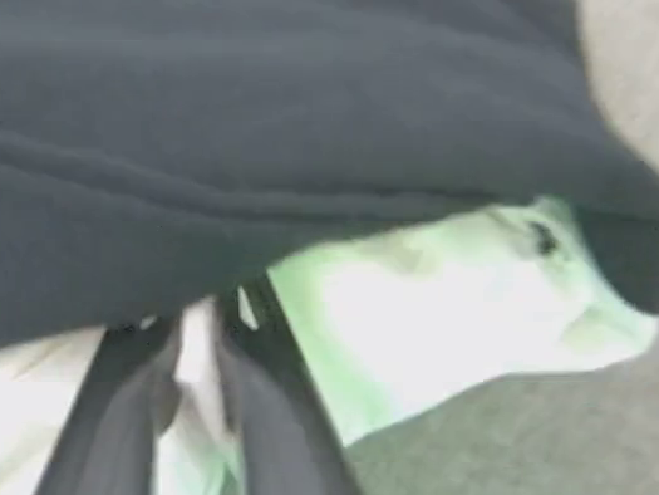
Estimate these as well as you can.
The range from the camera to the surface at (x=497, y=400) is 5.7 in.
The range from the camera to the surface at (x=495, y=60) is 5.5 in.
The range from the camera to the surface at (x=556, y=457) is 5.7 in.
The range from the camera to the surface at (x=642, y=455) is 6.0 in.
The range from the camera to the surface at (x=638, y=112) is 6.9 in.
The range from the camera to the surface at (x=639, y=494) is 5.9 in.
